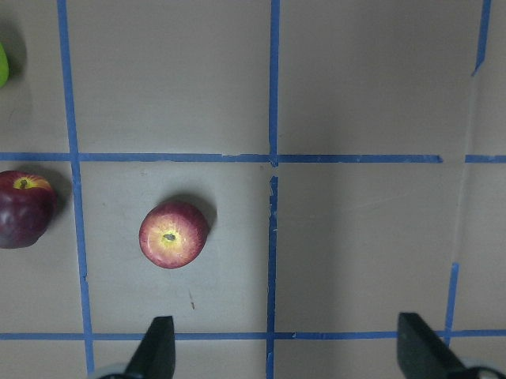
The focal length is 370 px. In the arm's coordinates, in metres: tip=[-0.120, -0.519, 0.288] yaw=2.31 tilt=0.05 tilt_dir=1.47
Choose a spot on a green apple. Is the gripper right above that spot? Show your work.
Green apple: pixel (4, 66)
Spot straight below the gripper: (258, 201)
Error right in the image ≈ -0.271 m
Error up in the image ≈ 0.159 m
Image right, in the arm's axes = (cos(yaw), sin(yaw)) = (cos(2.31), sin(2.31)) = (-0.674, 0.739)
Image up, in the arm's axes = (-sin(yaw), cos(yaw)) = (-0.739, -0.674)
Move = error right × image right + error up × image up = -0.271 × (-0.674, 0.739) + 0.159 × (-0.739, -0.674) = (0.065, -0.307) m
Target = tip + move = (-0.120, -0.519) + (0.065, -0.307) = (-0.055, -0.826) m
Length of the move = √(0.065² + (-0.307)²) = 0.314 m
Lined up (within 0.02 m)? 0.314 ≥ 0.02, so no
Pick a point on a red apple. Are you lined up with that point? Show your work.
Red apple: pixel (27, 195)
Spot straight below the gripper: (258, 201)
Error right in the image ≈ -0.254 m
Error up in the image ≈ 0.021 m
Image right, in the arm's axes = (cos(yaw), sin(yaw)) = (cos(2.31), sin(2.31)) = (-0.674, 0.739)
Image up, in the arm's axes = (-sin(yaw), cos(yaw)) = (-0.739, -0.674)
Move = error right × image right + error up × image up = -0.254 × (-0.674, 0.739) + 0.021 × (-0.739, -0.674) = (0.156, -0.202) m
Target = tip + move = (-0.120, -0.519) + (0.156, -0.202) = (0.036, -0.721) m
Length of the move = √(0.156² + (-0.202)²) = 0.255 m
Lined up (within 0.02 m)? 0.255 ≥ 0.02, so no
